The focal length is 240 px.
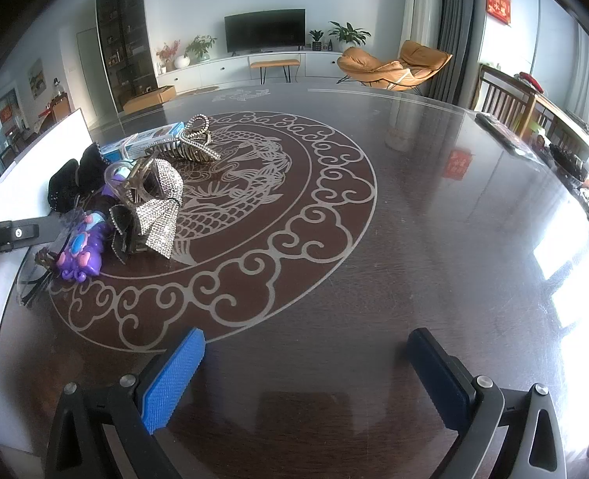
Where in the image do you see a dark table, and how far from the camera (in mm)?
[418,226], 164 mm

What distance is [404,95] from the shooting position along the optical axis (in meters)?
0.410

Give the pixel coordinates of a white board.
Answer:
(65,128)

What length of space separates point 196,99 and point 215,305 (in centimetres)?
48.3

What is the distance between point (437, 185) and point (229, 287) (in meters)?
0.202

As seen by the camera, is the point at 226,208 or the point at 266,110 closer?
the point at 226,208

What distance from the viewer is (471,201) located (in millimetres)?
185

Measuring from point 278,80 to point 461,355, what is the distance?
2.826m

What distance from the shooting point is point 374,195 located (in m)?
0.186

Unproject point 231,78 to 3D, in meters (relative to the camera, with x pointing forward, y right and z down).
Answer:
(2.227, -0.724, -1.826)

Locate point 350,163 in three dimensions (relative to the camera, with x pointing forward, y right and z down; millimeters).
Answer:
(217, 52, -72)

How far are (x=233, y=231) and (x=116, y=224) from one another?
0.302ft

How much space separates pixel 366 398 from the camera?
3.64 inches

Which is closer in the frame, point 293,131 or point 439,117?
point 293,131

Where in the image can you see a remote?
(500, 132)

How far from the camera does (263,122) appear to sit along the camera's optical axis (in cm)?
29.3

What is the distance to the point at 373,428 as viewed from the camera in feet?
0.269

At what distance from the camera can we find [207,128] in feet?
0.760

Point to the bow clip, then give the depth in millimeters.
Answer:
(163, 210), 153 millimeters

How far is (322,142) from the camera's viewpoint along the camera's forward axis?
9.75 inches

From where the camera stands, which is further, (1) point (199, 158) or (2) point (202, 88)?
(2) point (202, 88)
